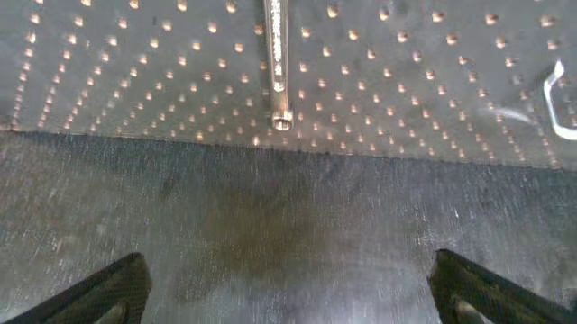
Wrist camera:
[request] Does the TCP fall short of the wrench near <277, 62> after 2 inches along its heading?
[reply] yes
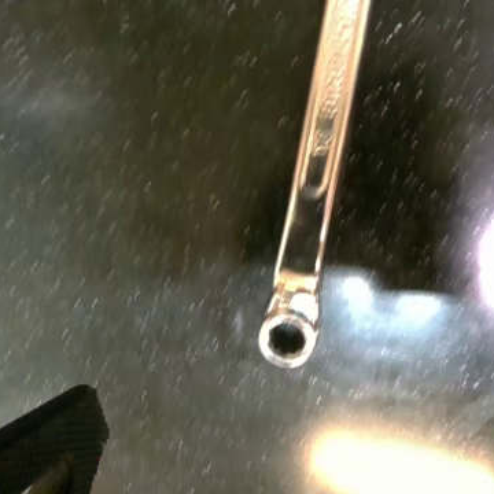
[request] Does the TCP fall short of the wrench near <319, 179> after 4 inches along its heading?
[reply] no
